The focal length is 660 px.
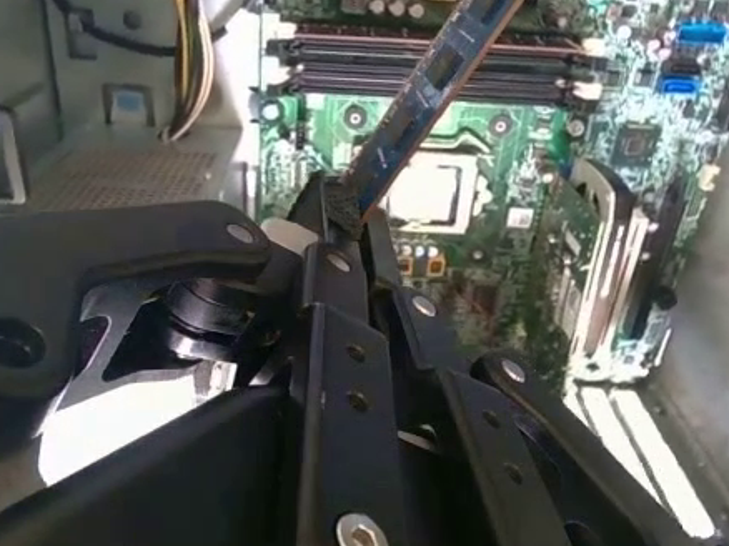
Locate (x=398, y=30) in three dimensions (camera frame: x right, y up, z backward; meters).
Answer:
(0.016, 0.113, -0.305)

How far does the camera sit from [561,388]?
0.339 metres

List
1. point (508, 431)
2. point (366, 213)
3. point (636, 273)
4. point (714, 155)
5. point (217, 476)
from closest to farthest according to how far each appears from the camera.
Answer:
1. point (217, 476)
2. point (508, 431)
3. point (366, 213)
4. point (714, 155)
5. point (636, 273)

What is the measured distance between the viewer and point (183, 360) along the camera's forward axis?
0.105 meters

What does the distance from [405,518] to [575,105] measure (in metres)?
0.295

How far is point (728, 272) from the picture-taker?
0.356 m

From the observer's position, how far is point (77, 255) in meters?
0.083

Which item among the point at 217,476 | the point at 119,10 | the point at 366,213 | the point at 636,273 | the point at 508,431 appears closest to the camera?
the point at 217,476

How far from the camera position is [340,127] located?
340 millimetres

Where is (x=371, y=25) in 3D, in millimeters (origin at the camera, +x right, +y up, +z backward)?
(3, 117, -308)

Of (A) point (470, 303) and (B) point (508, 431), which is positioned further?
(A) point (470, 303)

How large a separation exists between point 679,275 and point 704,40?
13.7 centimetres

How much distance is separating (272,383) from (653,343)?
37.2 centimetres

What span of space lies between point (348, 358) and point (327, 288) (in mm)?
29

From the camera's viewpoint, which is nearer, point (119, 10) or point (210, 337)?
point (210, 337)

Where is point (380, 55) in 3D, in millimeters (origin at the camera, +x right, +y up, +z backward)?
(7, 105, -316)

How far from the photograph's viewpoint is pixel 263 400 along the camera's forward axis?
0.278 ft

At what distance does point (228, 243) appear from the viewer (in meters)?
0.109

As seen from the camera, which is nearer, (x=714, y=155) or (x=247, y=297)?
(x=247, y=297)

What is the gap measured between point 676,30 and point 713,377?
182 mm

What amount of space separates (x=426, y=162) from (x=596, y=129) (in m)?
0.089

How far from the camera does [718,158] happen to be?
0.357 metres

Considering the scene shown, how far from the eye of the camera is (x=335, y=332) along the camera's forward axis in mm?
94
